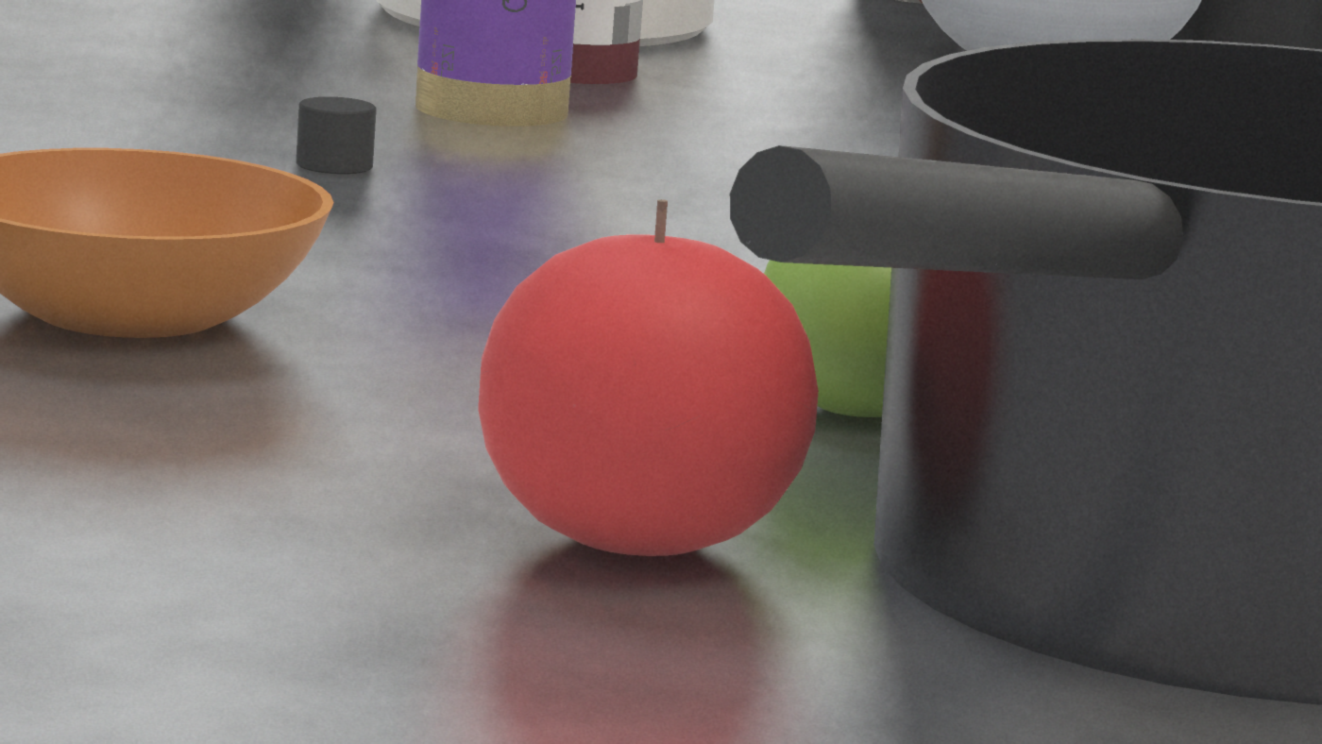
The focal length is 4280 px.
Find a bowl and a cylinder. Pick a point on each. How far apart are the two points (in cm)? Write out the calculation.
Bowl: at (148, 267), depth ≈ 116.6 cm
Cylinder: at (335, 135), depth ≈ 141.8 cm
Offset in the image plane ≈ 5.9 cm
Depth offset = 141.8 - 116.6 = 25.2 cm
Total distance = sqrt(offset in the image plane^2 + depth offset^2) = sqrt(5.9^2 + 25.2^2) = 25.9 cm
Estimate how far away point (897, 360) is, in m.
1.027
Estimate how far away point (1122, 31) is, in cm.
166.4
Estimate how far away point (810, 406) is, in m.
1.024
